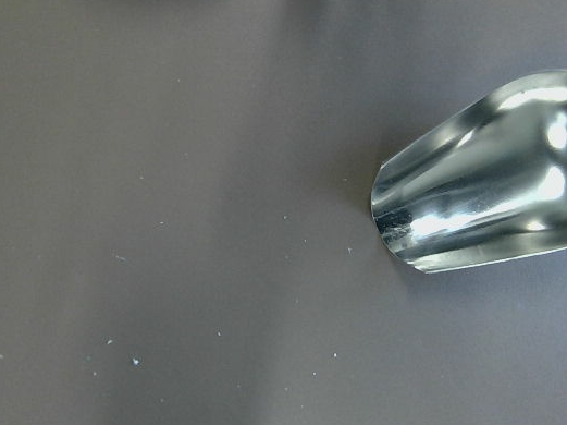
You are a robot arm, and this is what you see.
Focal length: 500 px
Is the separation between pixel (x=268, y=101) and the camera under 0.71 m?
yes

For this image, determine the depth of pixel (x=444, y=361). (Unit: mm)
Roughly 304 mm.

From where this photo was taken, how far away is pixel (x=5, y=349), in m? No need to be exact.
Close to 0.31 m.

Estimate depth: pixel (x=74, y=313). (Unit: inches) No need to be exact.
Around 12 in.

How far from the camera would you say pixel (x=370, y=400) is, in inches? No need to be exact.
Close to 12 in.

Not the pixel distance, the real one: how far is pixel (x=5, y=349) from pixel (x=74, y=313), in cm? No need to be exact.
4 cm

